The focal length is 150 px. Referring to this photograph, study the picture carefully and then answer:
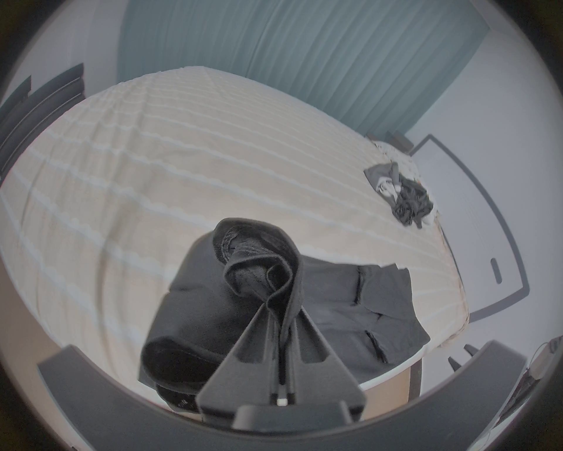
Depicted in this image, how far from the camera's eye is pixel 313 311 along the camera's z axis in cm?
16.8

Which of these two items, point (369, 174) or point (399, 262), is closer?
point (399, 262)

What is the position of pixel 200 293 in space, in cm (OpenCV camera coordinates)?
(-8.3, 7.0, 13.9)

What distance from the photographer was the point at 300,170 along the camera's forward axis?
0.353 meters

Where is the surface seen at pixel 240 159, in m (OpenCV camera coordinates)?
(-0.080, -0.133, 0.289)

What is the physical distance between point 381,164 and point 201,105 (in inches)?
27.11

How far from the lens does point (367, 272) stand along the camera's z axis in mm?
231

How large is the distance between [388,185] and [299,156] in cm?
36.7

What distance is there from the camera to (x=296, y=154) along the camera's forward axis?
15.44 inches

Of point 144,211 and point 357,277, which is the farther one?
point 357,277

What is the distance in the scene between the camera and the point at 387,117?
1.152 meters

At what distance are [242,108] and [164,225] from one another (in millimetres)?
487

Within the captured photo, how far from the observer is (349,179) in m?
0.449

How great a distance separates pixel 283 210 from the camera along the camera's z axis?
0.261m

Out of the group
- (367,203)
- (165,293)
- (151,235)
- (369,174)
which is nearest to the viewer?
(165,293)

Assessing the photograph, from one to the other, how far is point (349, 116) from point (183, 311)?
176.8 cm

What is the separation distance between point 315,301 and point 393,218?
0.470 meters

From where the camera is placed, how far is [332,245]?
26.5 cm

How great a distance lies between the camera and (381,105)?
3.498 ft

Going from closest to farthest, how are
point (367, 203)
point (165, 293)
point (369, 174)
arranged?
1. point (165, 293)
2. point (367, 203)
3. point (369, 174)

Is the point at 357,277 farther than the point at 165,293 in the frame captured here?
Yes

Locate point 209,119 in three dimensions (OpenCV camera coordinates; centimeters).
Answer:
(-18.7, -28.1, 32.9)

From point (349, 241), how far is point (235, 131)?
37.5 cm
